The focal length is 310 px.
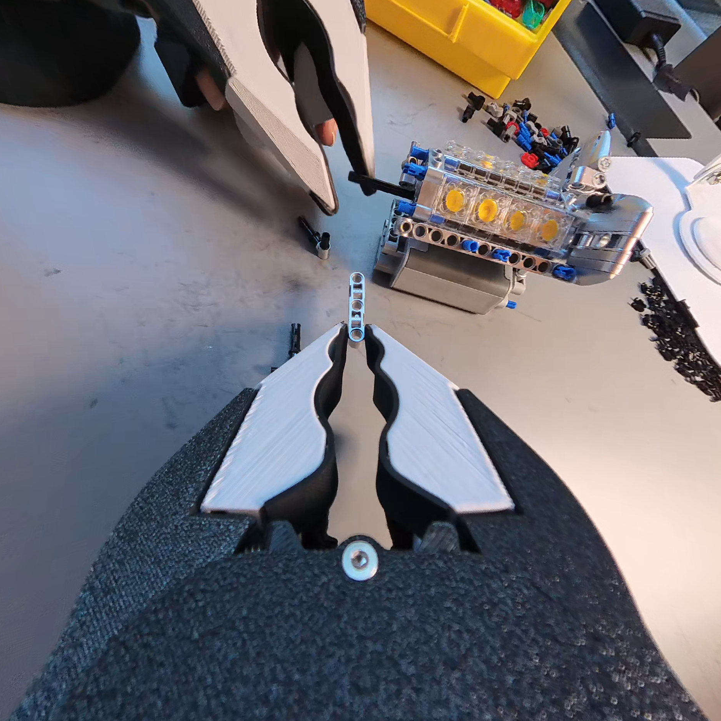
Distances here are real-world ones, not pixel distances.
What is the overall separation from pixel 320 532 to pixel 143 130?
257 millimetres

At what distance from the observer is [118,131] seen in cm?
19.0

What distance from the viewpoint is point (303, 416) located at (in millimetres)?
86

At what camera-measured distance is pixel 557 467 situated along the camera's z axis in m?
0.181

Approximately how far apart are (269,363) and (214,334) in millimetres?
32

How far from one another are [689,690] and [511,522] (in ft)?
0.696

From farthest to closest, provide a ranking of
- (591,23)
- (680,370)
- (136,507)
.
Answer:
(591,23)
(680,370)
(136,507)

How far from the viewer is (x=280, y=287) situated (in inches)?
7.09

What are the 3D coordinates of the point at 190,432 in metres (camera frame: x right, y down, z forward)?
(-0.079, 0.034, 0.145)

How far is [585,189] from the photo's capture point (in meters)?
0.151

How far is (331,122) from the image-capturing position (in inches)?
7.36

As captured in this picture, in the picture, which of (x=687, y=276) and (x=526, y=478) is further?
(x=687, y=276)

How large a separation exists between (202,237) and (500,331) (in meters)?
0.192

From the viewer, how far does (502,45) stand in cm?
24.9

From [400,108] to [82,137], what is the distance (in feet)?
0.738

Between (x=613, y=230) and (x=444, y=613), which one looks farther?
(x=613, y=230)

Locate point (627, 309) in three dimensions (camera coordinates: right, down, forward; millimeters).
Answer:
(204, -39, 239)

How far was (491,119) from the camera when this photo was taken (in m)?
0.272

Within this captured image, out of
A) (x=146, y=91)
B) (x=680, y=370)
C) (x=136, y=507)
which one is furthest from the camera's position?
(x=680, y=370)

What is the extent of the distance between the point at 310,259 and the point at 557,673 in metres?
0.191

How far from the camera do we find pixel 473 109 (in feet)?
0.879

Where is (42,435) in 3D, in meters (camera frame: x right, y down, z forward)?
(-0.135, 0.032, 0.131)
